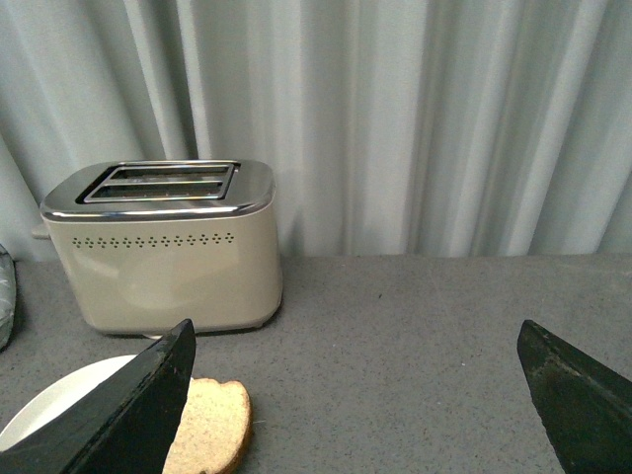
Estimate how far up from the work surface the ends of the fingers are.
28.1 centimeters
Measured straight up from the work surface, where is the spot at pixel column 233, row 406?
3.7 centimeters
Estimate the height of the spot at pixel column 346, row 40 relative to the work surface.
32.1 centimeters
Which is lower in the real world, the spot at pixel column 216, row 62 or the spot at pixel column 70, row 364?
the spot at pixel column 70, row 364
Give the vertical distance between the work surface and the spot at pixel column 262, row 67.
28.8 centimeters
